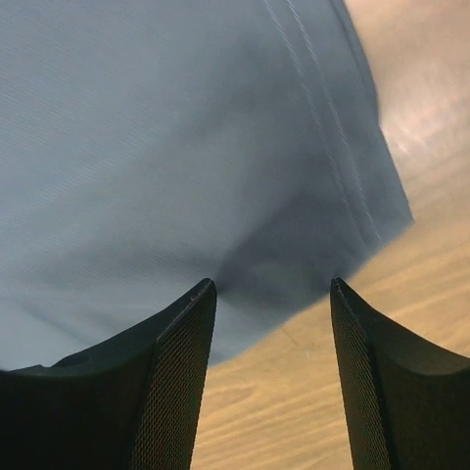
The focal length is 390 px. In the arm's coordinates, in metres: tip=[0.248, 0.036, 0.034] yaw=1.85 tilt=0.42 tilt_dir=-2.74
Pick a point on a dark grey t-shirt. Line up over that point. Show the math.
Dark grey t-shirt: at (164, 144)
Where the gripper would land: (275, 258)
Error right in the image ≈ -0.042 m
Error up in the image ≈ 0.050 m
Image right, in the arm's axes = (cos(yaw), sin(yaw)) = (cos(1.85), sin(1.85)) = (-0.276, 0.961)
Image up, in the arm's axes = (-sin(yaw), cos(yaw)) = (-0.961, -0.276)
Move = error right × image right + error up × image up = -0.042 × (-0.276, 0.961) + 0.050 × (-0.961, -0.276) = (-0.036, -0.054) m
New position = tip + move = (0.248, 0.036) + (-0.036, -0.054) = (0.212, -0.018) m
Length of the move = √((-0.036)² + (-0.054)²) = 0.065 m
Already lined up (within 0.02 m)? 0.065 ≥ 0.02, so no
